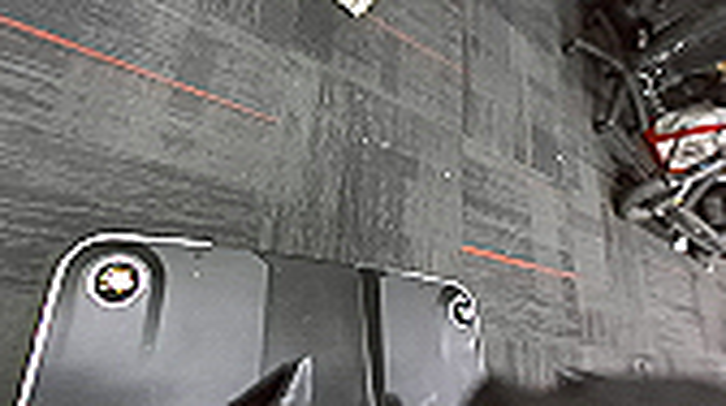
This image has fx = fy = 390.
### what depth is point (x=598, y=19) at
Approximately 2007mm.

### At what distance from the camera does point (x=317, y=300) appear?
Approximately 579mm.

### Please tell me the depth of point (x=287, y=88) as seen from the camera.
Approximately 934mm.

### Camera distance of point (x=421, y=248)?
Approximately 1078mm.

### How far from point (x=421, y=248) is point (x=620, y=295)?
Approximately 1163mm.

